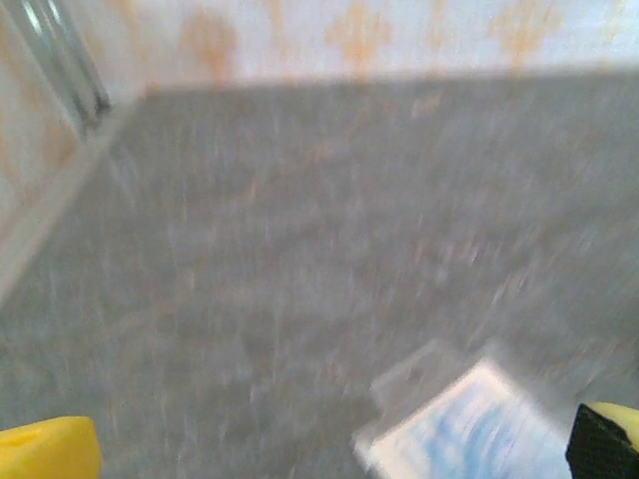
The packet at (481, 458) — depth?
Answer: 207 mm
Determine the distance from the surface at (413, 281) to the packet at (481, 458).
Answer: 104 mm
What's the depth to the surface at (311, 391)?
Answer: 241 mm
Measure the surface at (311, 391) to the surface at (601, 303), straight line.
Answer: 162 mm
